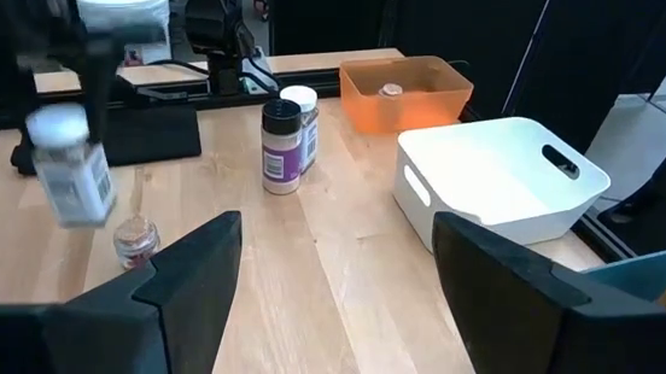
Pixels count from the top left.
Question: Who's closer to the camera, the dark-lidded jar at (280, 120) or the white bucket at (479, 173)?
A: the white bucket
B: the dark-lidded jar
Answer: B: the dark-lidded jar

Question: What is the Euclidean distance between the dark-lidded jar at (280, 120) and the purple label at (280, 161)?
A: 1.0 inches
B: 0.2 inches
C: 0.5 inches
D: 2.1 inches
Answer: D: 2.1 inches

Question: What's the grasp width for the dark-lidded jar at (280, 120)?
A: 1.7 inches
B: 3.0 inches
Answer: A: 1.7 inches

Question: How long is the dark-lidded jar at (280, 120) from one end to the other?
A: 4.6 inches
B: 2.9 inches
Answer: A: 4.6 inches

